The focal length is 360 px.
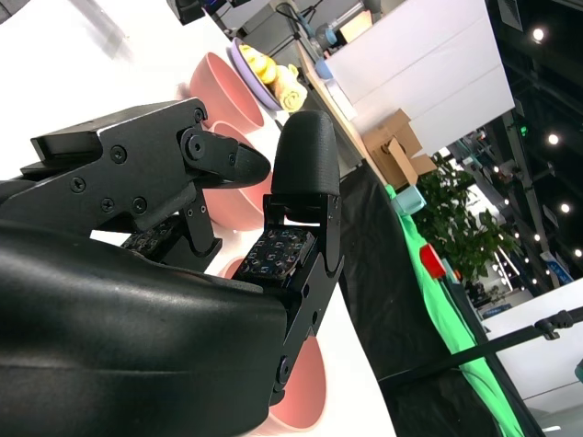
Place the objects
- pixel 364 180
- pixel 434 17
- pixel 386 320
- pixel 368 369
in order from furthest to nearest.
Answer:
pixel 434 17, pixel 364 180, pixel 386 320, pixel 368 369

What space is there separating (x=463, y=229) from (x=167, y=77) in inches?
140.13

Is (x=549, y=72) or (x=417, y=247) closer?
(x=417, y=247)

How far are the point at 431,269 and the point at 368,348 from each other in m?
0.268

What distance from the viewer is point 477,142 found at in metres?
4.359

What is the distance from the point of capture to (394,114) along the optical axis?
2.244 meters

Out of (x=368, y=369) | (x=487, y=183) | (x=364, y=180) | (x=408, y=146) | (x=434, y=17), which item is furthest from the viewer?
(x=487, y=183)

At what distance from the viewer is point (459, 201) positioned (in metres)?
3.654

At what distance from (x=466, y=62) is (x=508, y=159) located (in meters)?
2.773

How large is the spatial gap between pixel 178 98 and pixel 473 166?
467.4 centimetres

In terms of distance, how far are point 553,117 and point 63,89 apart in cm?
497.0

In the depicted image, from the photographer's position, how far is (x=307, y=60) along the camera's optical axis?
6.173ft

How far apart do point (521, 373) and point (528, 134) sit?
12.098 feet

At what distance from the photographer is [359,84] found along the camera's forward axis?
2.151m

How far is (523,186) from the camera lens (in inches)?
178.02

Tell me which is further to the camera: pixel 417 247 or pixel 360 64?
pixel 360 64

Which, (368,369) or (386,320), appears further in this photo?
(386,320)

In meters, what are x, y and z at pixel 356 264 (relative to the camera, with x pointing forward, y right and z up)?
(1.046, 0.187, -0.133)

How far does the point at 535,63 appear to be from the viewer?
394.8cm

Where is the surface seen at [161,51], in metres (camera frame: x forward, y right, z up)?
(0.513, -0.184, 0.237)

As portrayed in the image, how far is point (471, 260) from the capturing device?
3.435 m

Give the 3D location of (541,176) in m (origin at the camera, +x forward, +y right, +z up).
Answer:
(4.465, 3.117, 0.528)

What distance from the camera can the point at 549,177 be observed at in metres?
4.411
